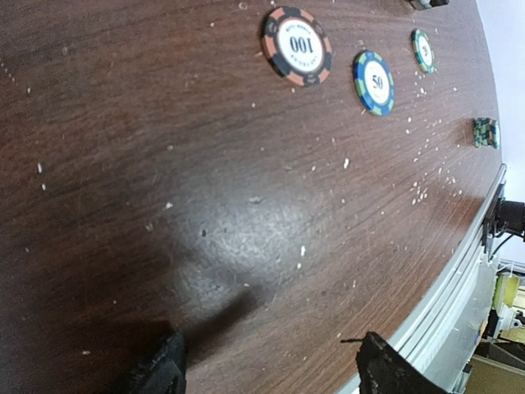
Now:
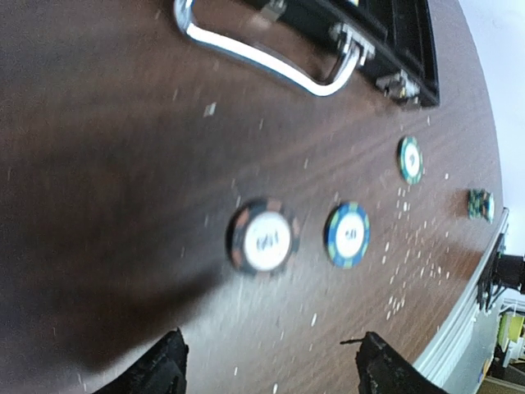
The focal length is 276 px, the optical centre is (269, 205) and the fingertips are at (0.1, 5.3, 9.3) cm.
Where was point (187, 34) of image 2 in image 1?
out of view
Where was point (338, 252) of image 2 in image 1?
[367, 91]
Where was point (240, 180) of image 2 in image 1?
out of view
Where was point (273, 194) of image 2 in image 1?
[304, 9]
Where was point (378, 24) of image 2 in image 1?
out of view
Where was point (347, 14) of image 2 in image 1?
out of view
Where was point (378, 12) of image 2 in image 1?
out of view
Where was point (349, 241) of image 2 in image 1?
[377, 88]
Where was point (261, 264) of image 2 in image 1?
[295, 63]
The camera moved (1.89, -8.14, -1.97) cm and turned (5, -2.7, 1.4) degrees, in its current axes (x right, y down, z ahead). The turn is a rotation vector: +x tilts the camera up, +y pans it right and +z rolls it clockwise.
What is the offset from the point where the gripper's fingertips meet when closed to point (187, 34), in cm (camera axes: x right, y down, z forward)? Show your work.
In image 1: out of view, so can't triangulate
Depth ≈ 10.5 cm
Right of the camera ≈ -3.7 cm
Down from the camera ≈ -7.7 cm
Offset = (right, down, depth) - fingertips = (-3.7, -7.7, 10.5) - (0.1, 5.3, 9.3) = (-3.8, -13.0, 1.2) cm
Would closing now pinch that exact spot? no
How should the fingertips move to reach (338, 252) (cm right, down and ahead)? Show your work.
In image 1: (367, 91)
Lens distortion: too large to triangulate
Depth ≈ 16.3 cm
Right of the camera ≈ 4.2 cm
Down from the camera ≈ 2.9 cm
Offset = (right, down, depth) - fingertips = (4.2, 2.9, 16.3) - (0.1, 5.3, 9.3) = (4.1, -2.4, 7.0) cm
Would closing now pinch that exact spot? no
